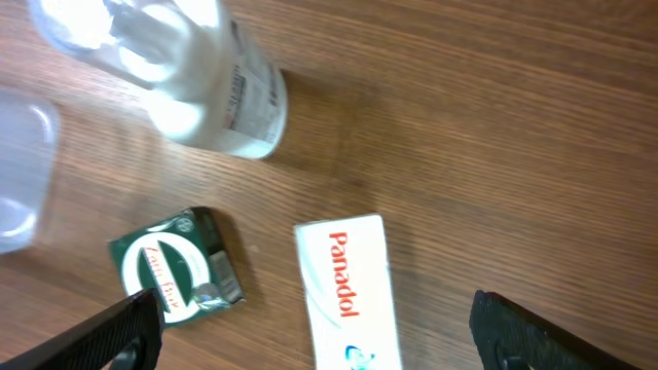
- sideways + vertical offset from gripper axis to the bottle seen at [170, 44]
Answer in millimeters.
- The alignment correction needed for the bottle seen at [170, 44] in the gripper's own frame is 50 millimeters to the left and 68 millimeters up.
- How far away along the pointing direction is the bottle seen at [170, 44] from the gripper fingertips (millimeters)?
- 42 millimeters in the pointing direction.
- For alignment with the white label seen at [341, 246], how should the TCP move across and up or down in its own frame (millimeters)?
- Shift 8 millimeters to the right and 39 millimeters down.
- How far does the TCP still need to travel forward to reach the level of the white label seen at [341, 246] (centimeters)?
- 8.5 centimeters along the approach axis.
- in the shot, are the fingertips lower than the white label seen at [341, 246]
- Yes.
